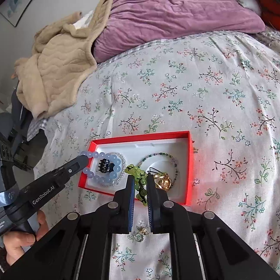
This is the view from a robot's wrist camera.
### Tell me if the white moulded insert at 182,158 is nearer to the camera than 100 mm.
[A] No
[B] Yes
[A] No

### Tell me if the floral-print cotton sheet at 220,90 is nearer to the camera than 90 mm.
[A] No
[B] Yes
[A] No

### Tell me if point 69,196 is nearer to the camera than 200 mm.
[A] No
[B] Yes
[A] No

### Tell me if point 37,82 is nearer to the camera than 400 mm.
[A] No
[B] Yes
[A] No

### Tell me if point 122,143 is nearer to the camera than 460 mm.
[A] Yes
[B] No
[A] Yes

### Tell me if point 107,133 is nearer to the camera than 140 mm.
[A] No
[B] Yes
[A] No

